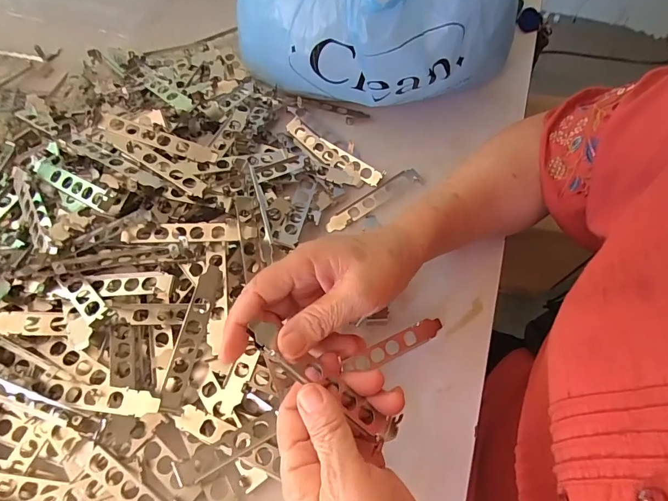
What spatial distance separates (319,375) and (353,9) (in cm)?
30.4

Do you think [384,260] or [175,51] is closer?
[384,260]

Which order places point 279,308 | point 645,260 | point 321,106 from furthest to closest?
point 321,106
point 279,308
point 645,260

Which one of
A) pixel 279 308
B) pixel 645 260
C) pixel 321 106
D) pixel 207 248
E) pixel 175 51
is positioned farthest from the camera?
pixel 175 51

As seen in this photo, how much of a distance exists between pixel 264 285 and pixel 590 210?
27.7 centimetres

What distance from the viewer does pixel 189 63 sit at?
50.0 centimetres

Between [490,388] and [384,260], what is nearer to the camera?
[384,260]

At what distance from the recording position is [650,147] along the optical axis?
264 millimetres

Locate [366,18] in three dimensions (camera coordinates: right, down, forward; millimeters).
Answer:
(28, -197, 332)

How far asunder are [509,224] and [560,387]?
0.594ft

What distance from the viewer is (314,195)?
0.425 m

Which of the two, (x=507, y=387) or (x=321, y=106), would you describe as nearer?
(x=507, y=387)

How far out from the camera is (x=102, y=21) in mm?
563

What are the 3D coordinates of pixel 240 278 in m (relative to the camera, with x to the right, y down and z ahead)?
(-0.088, 0.027, 0.368)

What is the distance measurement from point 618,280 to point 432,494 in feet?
0.695

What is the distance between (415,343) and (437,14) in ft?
0.996

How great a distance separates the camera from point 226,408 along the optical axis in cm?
32.5

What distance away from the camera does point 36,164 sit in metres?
0.388

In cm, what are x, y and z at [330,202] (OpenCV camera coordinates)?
(-0.3, -5.2, 42.2)

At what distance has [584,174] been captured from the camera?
1.079 feet

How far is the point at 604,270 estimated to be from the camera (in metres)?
0.235

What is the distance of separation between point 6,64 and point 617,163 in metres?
0.714

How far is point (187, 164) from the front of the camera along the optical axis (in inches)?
15.49
